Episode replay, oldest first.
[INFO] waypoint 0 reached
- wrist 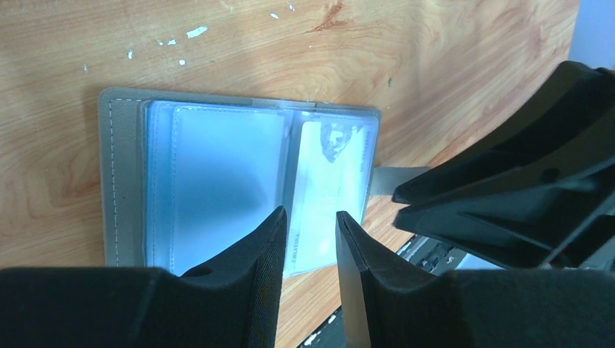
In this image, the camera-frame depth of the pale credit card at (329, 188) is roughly 18 centimeters.
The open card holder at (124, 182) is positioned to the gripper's left.
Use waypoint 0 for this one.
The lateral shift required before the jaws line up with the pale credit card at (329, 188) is 1 centimeter right.
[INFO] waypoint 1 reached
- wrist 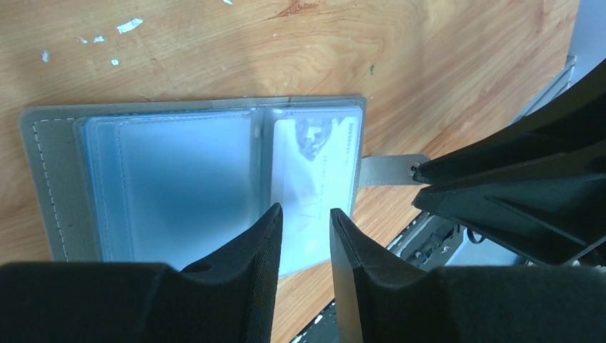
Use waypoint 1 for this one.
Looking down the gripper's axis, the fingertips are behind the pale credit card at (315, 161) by 3 centimeters.
